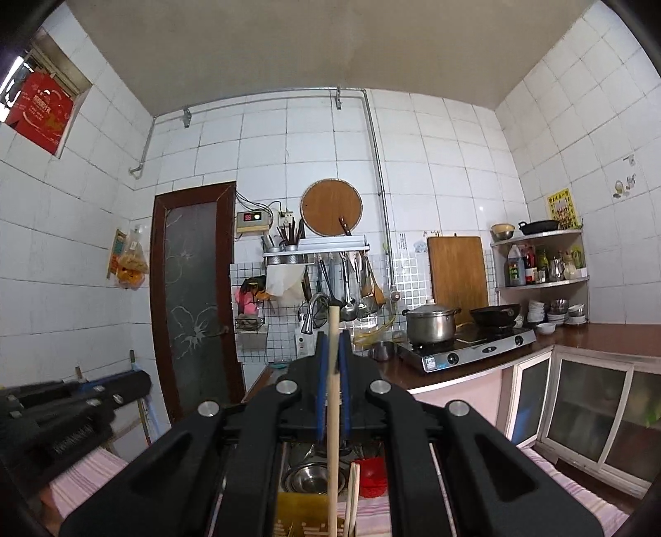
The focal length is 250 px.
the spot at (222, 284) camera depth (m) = 1.5
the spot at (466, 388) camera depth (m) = 0.9
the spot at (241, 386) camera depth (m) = 1.4
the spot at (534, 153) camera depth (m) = 1.4
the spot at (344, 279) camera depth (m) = 1.4
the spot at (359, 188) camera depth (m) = 1.6
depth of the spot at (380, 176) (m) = 1.6
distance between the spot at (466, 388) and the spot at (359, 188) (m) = 1.3
